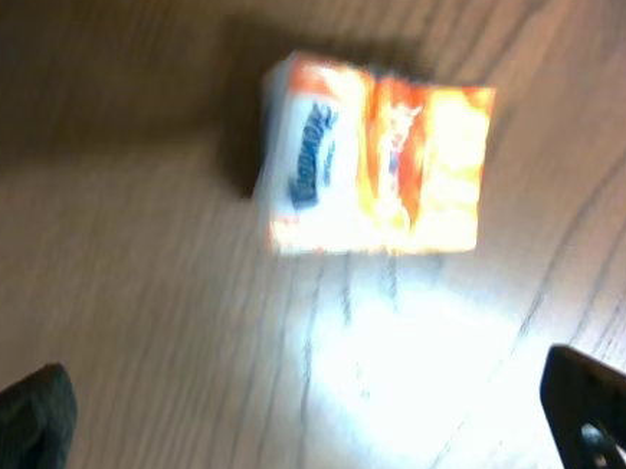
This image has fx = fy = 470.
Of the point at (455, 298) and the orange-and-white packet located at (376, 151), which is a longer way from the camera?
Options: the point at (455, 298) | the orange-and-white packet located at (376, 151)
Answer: the point at (455, 298)
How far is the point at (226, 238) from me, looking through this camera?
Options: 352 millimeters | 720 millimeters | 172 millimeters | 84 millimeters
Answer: 172 millimeters
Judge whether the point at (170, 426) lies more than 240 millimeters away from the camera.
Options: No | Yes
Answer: No
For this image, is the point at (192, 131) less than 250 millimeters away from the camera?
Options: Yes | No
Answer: Yes
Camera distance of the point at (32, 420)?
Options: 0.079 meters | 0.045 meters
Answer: 0.079 meters
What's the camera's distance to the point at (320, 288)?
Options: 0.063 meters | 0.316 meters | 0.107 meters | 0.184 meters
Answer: 0.184 meters
